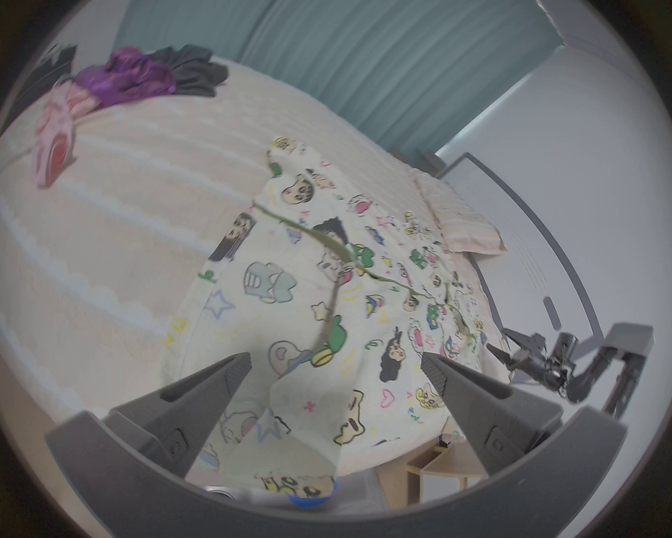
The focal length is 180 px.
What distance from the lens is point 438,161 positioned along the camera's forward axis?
1270mm

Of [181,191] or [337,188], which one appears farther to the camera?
[337,188]

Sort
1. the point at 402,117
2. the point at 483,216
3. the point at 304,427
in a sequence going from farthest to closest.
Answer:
the point at 402,117 > the point at 483,216 > the point at 304,427

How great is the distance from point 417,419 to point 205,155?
0.412 metres

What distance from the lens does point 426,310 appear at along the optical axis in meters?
0.279

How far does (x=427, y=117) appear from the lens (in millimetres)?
1130

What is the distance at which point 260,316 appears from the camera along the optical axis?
0.134 m

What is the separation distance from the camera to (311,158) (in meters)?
0.298

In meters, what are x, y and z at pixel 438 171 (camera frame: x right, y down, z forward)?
(0.845, -0.803, 1.252)

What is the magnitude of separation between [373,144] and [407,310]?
1070 mm

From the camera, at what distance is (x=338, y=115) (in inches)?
44.39

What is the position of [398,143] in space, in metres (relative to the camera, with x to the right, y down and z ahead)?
(0.568, -1.125, 1.362)

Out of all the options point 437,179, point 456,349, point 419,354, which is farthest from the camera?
point 437,179

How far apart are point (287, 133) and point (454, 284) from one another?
0.540m

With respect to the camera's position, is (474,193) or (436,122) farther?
(436,122)

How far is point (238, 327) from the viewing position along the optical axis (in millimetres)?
119

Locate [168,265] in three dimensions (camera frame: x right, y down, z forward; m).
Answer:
(-0.126, -0.003, 0.107)

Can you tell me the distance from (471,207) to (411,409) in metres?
1.211

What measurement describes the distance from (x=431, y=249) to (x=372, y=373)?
0.387m

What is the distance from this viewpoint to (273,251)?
0.561 ft

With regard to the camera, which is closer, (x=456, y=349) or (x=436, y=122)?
(x=456, y=349)

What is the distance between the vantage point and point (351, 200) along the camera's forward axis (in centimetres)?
31.7

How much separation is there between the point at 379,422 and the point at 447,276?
1.226 ft
